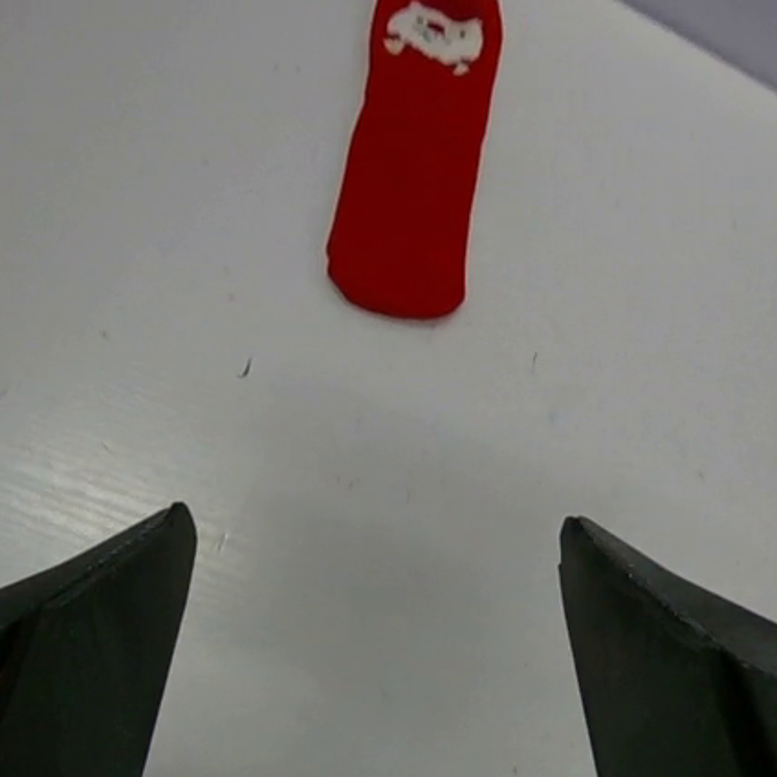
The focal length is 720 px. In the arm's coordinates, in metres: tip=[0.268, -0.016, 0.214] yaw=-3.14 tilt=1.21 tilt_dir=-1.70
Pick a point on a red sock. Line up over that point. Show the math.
Red sock: pixel (396, 248)
Spot straight below the gripper: (249, 608)
Offset right in the picture ≈ 0.065 m
Offset up in the picture ≈ 0.200 m
Picture right, in the arm's axes = (cos(yaw), sin(yaw)) = (cos(-3.14), sin(-3.14)) = (-1.000, -0.002)
Picture up, in the arm's axes = (-sin(yaw), cos(yaw)) = (0.002, -1.000)
Move = offset right * picture right + offset up * picture up = 0.065 * (-1.000, -0.002) + 0.200 * (0.002, -1.000) = (-0.065, -0.200) m
Goal = tip + move = (0.268, -0.016) + (-0.065, -0.200) = (0.203, -0.216) m
Length of the move = sqrt((-0.065)^2 + (-0.200)^2) = 0.210 m
Lined up before moving (within 0.02 m)? 0.210 >= 0.02, so no
